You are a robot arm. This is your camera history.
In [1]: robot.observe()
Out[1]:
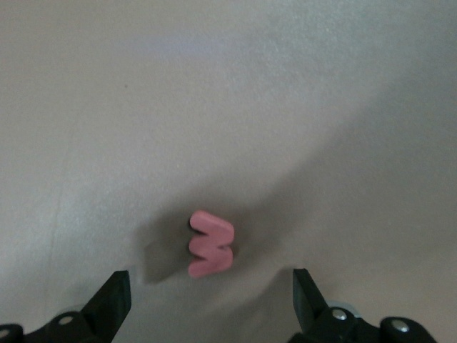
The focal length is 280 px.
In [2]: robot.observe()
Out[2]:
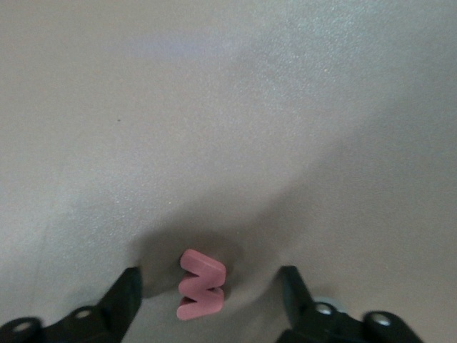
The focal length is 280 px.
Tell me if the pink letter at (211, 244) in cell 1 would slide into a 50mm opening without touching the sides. Yes
